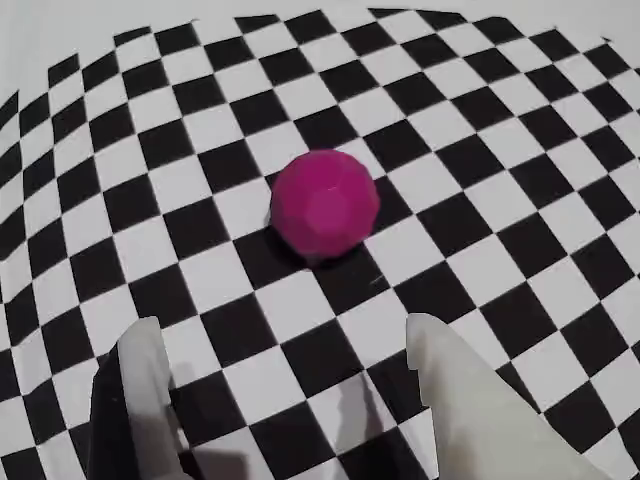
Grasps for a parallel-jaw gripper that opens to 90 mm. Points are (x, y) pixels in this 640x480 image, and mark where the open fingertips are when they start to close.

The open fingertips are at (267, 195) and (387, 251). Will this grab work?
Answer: Yes

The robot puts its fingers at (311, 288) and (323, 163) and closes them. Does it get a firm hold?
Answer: Yes

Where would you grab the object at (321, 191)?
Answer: [[243, 233], [413, 211]]

